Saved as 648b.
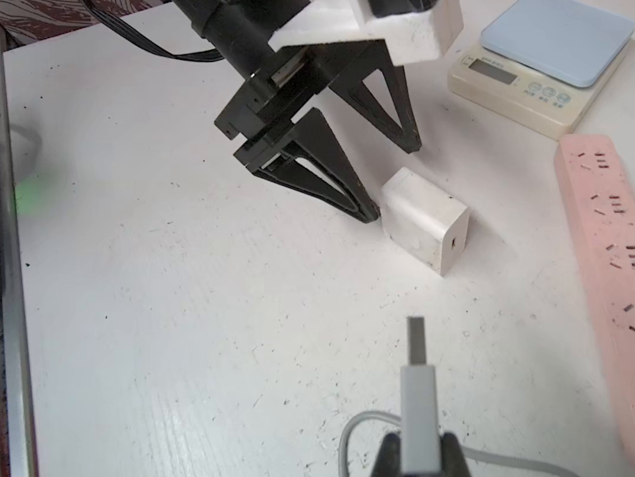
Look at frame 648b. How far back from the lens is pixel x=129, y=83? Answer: About 48.2 centimetres.
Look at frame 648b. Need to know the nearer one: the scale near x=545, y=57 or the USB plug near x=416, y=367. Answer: The USB plug.
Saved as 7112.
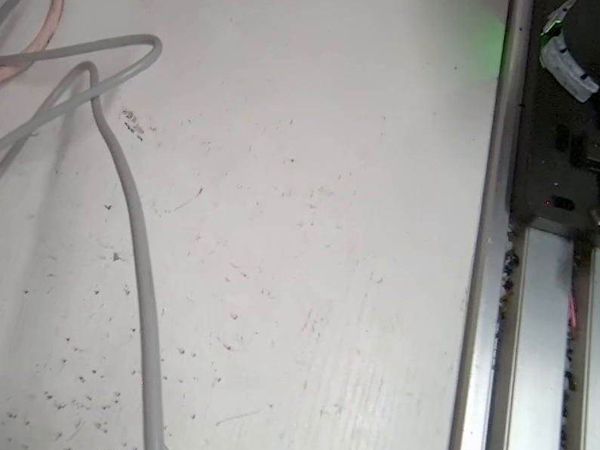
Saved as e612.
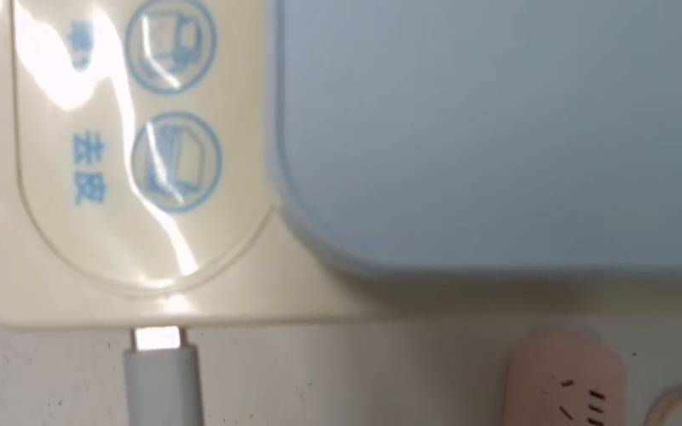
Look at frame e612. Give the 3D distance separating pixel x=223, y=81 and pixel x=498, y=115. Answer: About 3.7 centimetres.
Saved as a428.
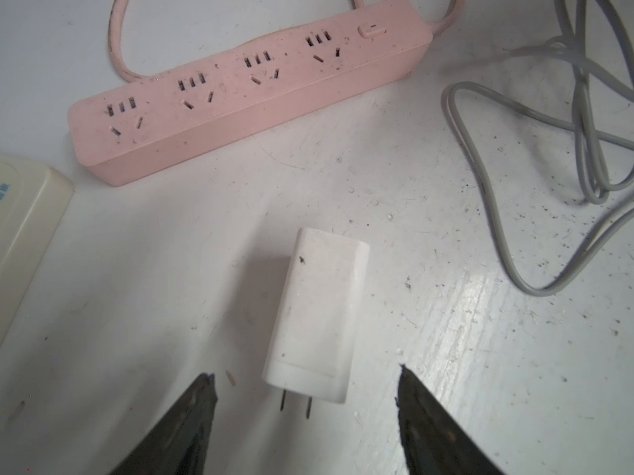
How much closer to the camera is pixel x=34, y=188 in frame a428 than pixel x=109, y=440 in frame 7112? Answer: 5.8 centimetres.
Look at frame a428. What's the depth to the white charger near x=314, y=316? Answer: About 10.0 centimetres.
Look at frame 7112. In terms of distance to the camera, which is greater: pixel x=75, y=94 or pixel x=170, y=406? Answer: Pixel x=75, y=94.
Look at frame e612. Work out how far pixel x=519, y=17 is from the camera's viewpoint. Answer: About 7.7 centimetres.
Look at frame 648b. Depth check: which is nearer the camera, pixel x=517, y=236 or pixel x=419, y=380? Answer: Pixel x=419, y=380.
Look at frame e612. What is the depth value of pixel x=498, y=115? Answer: About 7.4 centimetres.
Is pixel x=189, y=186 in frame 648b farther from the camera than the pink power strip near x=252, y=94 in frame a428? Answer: Yes.
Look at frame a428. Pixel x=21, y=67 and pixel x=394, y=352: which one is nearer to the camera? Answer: Pixel x=394, y=352.
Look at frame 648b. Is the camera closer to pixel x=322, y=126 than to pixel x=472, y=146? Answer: Yes.
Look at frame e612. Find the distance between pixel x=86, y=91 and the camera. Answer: About 8.2 centimetres.
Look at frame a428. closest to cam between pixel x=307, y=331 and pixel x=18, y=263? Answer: Pixel x=307, y=331.
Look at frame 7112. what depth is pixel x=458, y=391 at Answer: About 24.8 centimetres.
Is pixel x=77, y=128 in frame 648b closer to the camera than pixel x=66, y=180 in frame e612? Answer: No.
